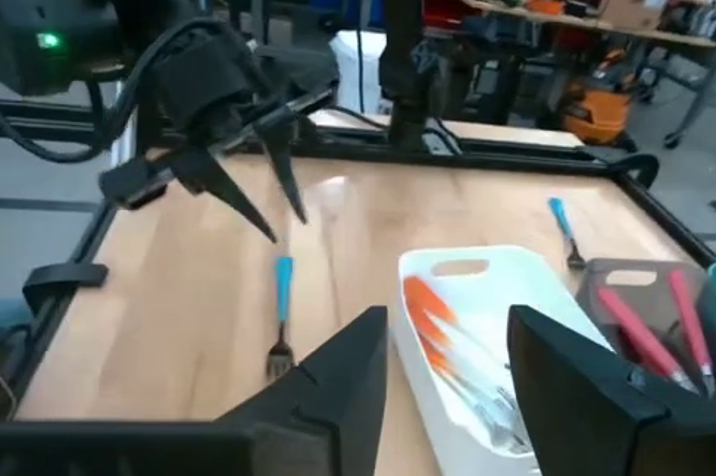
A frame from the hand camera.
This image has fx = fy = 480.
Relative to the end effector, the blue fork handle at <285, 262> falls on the left.
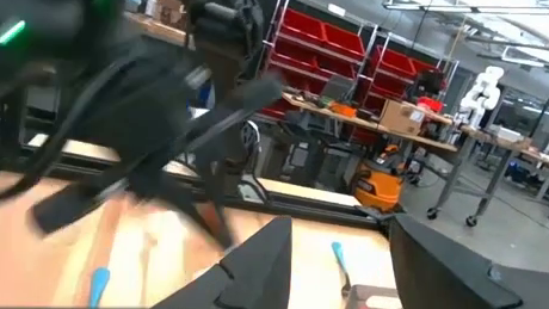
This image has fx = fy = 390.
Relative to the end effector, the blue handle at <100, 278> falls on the left.
